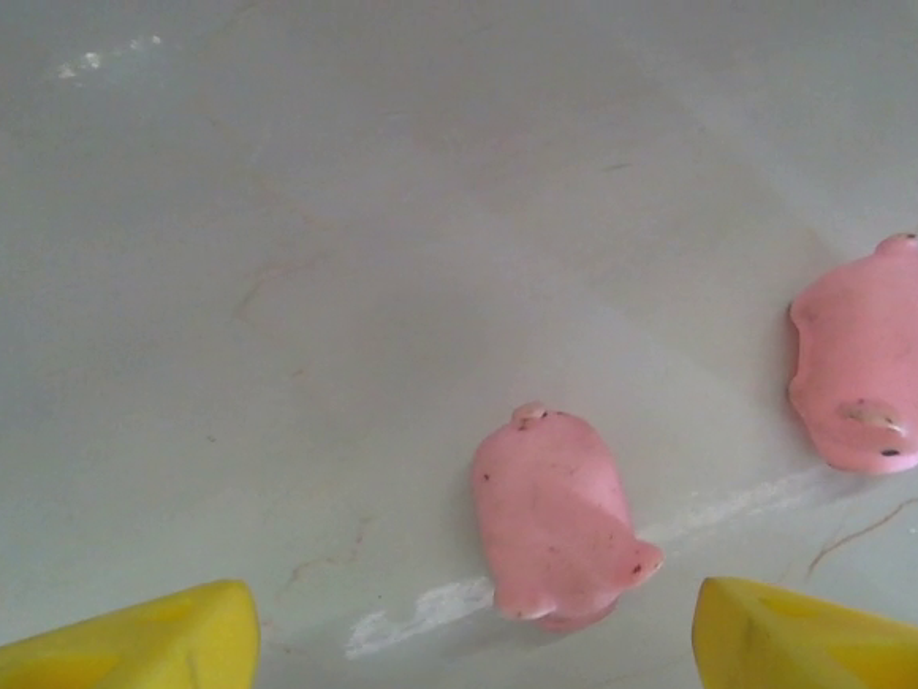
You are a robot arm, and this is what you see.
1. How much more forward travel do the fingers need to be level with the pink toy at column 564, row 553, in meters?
0.024 m.
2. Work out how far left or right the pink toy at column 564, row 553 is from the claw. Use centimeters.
1.7 cm to the right.
